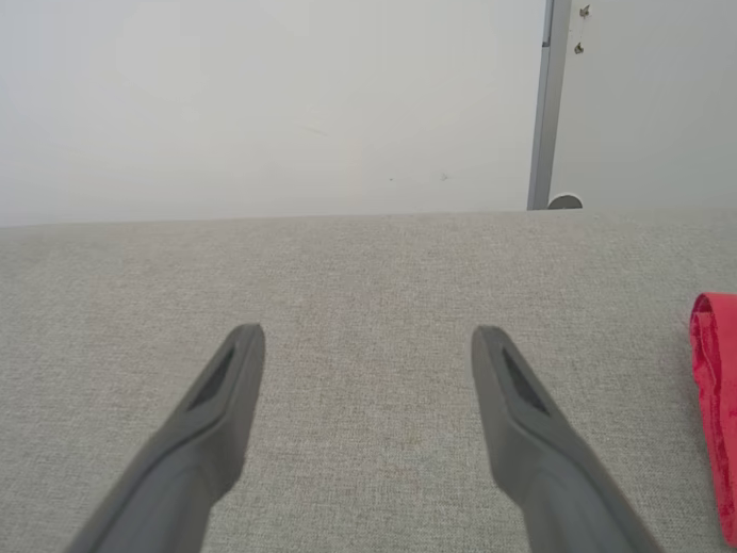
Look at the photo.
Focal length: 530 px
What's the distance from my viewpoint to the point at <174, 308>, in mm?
351 millimeters

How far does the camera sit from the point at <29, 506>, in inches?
9.5 inches

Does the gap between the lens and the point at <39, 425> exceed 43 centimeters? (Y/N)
N

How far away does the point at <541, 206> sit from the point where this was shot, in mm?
690 millimeters

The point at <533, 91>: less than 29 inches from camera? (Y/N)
Y

